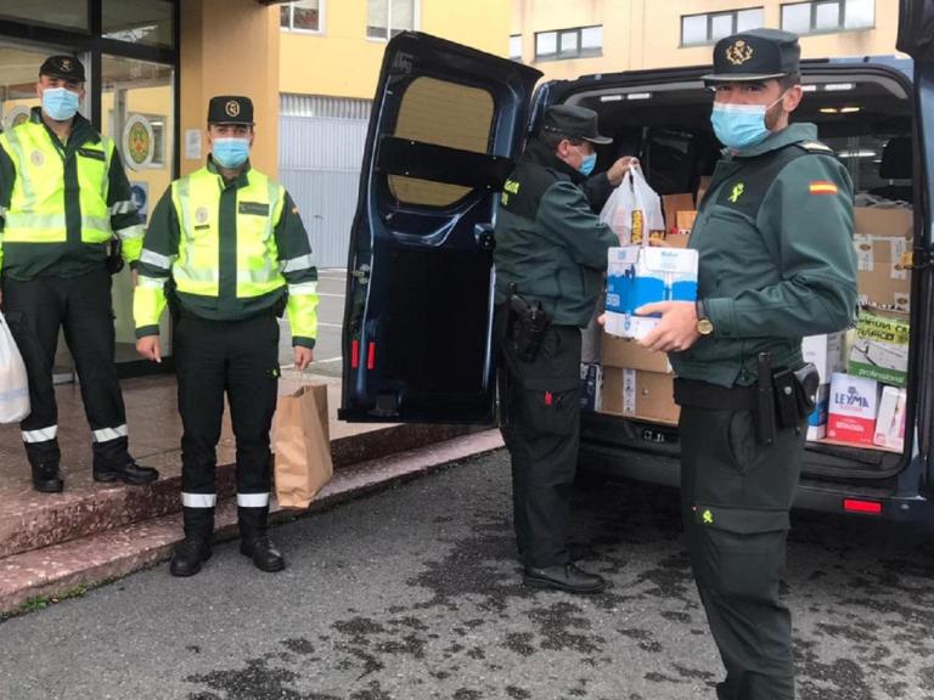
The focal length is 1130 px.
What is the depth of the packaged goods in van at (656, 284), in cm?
291.4
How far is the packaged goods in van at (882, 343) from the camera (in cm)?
446.1
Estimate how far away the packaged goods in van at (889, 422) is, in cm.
431.2
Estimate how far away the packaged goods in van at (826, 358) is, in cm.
457.8
